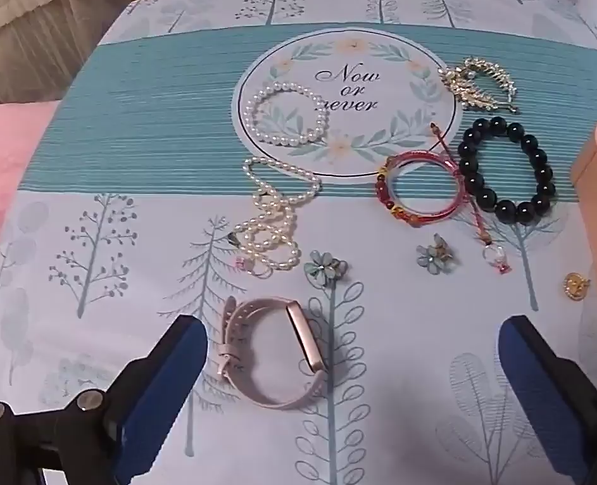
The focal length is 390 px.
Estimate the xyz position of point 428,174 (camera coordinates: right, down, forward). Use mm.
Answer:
(95, -50, 272)

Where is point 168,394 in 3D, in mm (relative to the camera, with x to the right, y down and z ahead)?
(-35, 40, 94)

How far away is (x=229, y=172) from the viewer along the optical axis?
0.966 ft

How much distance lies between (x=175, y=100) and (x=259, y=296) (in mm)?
214

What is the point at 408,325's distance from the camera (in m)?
0.225

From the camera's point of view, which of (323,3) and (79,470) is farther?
(323,3)

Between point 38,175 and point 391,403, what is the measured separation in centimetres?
37.1

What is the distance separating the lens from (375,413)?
204mm

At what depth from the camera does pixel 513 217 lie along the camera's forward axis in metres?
0.239

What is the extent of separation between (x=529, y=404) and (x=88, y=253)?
300 millimetres

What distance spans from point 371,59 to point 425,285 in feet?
0.748

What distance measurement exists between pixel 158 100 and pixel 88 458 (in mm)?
352

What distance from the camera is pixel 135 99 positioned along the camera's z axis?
1.163 ft

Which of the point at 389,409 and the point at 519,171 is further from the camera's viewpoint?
the point at 519,171

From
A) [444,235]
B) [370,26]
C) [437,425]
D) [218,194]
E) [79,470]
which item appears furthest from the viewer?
[370,26]

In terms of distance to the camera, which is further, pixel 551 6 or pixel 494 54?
pixel 551 6

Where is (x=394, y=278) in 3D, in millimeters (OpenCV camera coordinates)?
(60, 23, 240)

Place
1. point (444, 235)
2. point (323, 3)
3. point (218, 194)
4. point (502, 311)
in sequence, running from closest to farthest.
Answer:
1. point (502, 311)
2. point (444, 235)
3. point (218, 194)
4. point (323, 3)

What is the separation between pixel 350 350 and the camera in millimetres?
223

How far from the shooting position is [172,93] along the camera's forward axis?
350 mm

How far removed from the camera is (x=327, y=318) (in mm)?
234

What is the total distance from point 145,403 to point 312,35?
1.267 feet

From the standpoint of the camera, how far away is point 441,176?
270 mm
